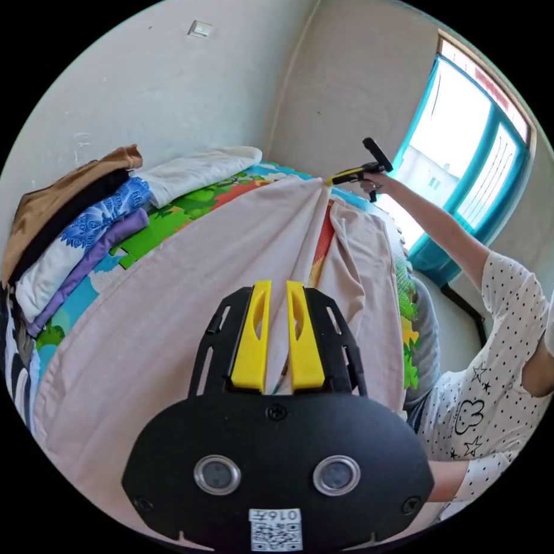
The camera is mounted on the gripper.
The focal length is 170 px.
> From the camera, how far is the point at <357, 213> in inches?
Roughly 19.8in from the viewpoint.
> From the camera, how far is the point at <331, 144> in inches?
Roughly 46.3in from the viewpoint.
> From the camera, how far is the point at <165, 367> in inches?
Roughly 6.9in from the viewpoint.
